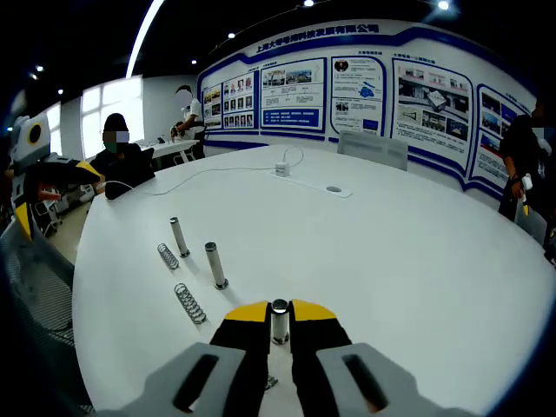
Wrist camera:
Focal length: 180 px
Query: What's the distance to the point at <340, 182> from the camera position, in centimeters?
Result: 51 cm
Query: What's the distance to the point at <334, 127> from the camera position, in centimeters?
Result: 200 cm
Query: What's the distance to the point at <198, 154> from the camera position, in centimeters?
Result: 232 cm
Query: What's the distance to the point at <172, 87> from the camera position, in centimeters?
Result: 307 cm
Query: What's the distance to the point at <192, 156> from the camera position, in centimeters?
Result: 219 cm
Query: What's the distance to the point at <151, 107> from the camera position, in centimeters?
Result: 291 cm
